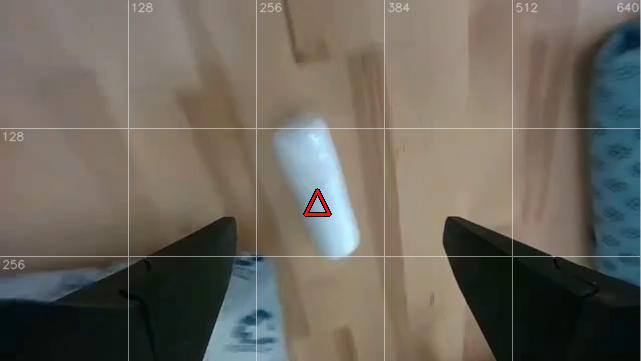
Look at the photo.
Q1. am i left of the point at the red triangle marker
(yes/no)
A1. No

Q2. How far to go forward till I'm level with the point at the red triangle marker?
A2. Approx. 56 mm.

